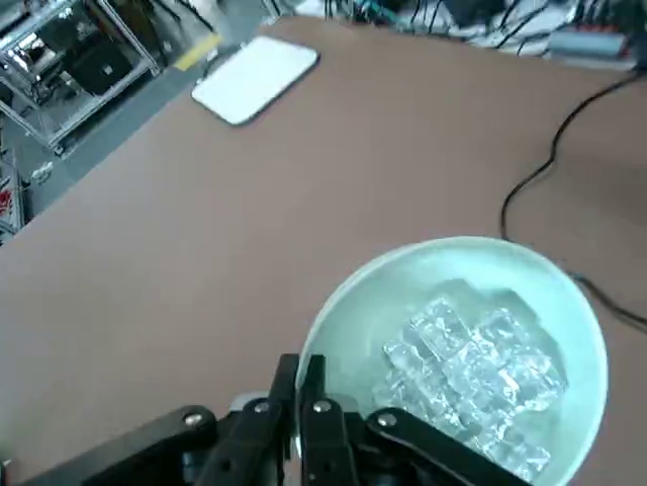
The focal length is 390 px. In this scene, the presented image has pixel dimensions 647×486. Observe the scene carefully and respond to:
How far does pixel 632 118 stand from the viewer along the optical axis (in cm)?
44.3

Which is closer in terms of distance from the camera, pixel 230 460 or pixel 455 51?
pixel 230 460

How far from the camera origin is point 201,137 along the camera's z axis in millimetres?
840

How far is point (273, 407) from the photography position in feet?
0.36

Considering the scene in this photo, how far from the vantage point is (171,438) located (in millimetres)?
95

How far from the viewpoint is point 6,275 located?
0.85m

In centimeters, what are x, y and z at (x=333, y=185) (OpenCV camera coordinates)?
(1.2, -9.3, 58.5)

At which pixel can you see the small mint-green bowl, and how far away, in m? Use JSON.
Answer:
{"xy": [475, 304], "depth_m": 0.168}

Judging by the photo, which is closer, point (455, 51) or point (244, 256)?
point (244, 256)

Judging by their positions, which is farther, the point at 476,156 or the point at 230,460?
the point at 476,156

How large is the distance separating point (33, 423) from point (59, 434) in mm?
65

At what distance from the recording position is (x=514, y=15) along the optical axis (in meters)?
0.65

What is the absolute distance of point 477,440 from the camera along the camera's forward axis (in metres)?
0.16

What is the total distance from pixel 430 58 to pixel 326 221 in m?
0.36

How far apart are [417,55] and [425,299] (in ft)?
2.12

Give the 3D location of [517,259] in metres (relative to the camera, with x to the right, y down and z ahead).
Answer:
(0.075, 0.004, 0.152)

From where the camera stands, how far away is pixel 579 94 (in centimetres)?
49.4

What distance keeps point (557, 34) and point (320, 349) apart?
60.8 cm
